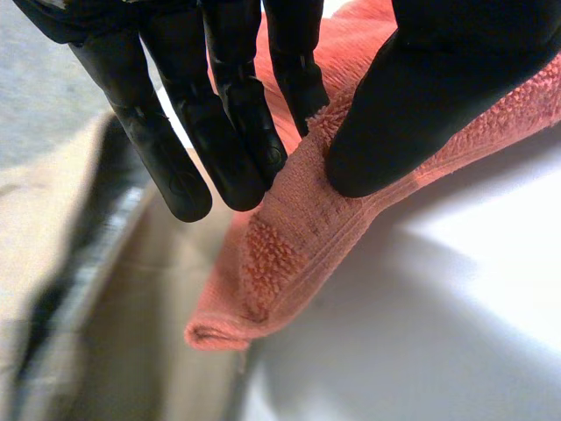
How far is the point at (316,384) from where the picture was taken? The depth is 5.4 in.
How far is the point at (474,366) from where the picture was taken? The depth is 4.7 in.
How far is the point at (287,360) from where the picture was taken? The depth is 5.7 in.
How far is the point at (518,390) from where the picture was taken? The depth is 4.4 in.
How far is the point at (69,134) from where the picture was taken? The depth is 23.2 in.
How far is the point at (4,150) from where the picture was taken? The depth is 21.5 in.
